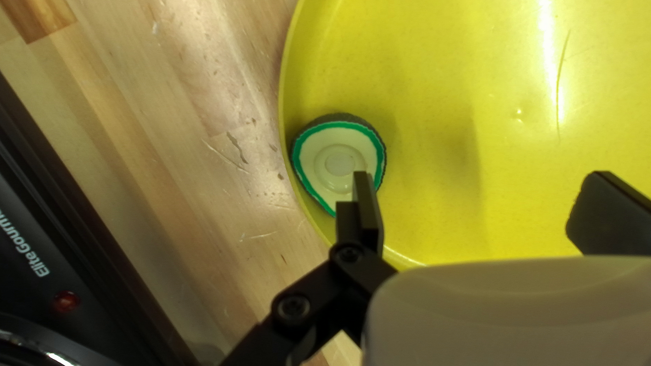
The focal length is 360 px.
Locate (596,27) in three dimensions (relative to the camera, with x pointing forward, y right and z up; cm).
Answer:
(17.3, 13.1, 7.7)

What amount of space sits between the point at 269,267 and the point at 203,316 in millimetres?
75

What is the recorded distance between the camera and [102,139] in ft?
0.71

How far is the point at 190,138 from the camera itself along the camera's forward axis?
0.21 m

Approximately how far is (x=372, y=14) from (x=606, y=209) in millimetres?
129

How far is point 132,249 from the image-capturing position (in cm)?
25.5

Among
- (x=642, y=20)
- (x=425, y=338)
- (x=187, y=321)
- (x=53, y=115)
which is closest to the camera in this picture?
(x=425, y=338)

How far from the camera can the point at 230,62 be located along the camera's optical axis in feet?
0.63

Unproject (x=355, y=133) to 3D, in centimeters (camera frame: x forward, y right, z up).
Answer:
(17.8, 1.5, 2.7)

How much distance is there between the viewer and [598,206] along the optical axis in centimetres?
13.3

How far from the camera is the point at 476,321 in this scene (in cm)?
6.6

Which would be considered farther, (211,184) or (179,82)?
(211,184)

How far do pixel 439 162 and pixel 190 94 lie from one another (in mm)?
147

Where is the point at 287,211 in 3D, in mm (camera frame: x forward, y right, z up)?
(233, -24, -15)

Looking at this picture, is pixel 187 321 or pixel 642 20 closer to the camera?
pixel 642 20

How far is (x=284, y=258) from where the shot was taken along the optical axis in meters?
0.25

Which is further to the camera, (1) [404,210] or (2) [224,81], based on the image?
(1) [404,210]

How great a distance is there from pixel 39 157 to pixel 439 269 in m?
0.22

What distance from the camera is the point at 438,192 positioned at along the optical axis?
0.22 m

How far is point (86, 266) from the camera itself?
0.659 ft

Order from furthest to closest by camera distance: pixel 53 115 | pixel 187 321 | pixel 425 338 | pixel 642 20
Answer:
1. pixel 187 321
2. pixel 53 115
3. pixel 642 20
4. pixel 425 338

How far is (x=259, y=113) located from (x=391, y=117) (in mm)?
74

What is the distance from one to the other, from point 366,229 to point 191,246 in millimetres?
179
